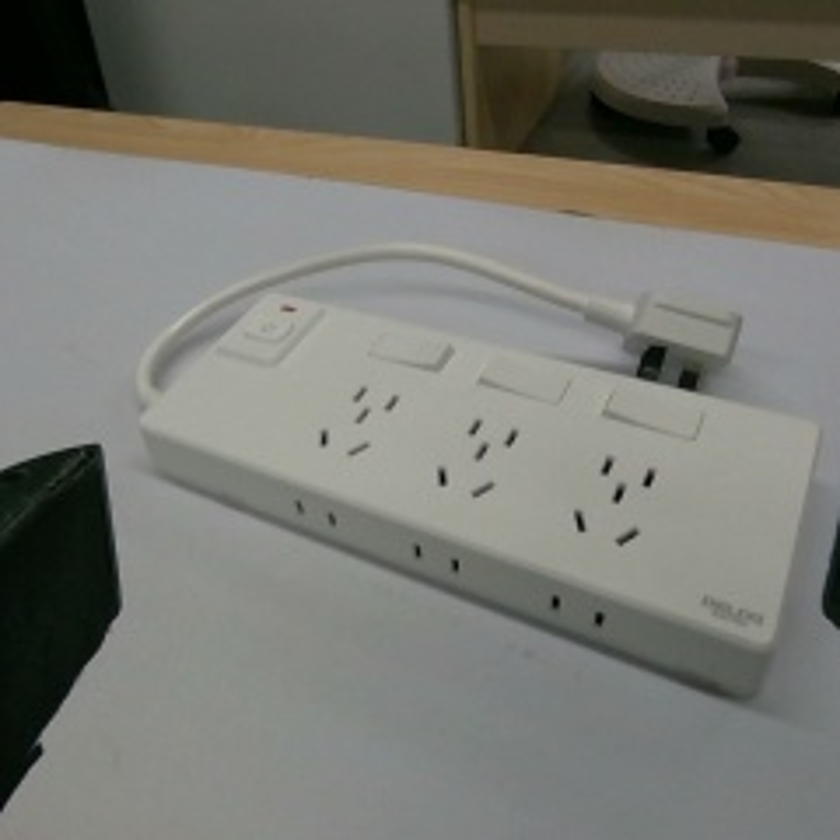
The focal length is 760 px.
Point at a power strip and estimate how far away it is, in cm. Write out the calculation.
Position in the image: (575, 491)
Endpoints: (155, 404), (790, 563)
Size in pixels = √((790 − 155)² + (563 − 404)²) = 655 px
Physical size ≈ 21.0 cm
Depth = focal length × physical size ÷ size in pixels = 760 × 21.0 ÷ 655 = 24.4 cm
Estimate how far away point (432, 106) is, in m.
1.526
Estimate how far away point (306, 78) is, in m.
1.579
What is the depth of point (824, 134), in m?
1.745
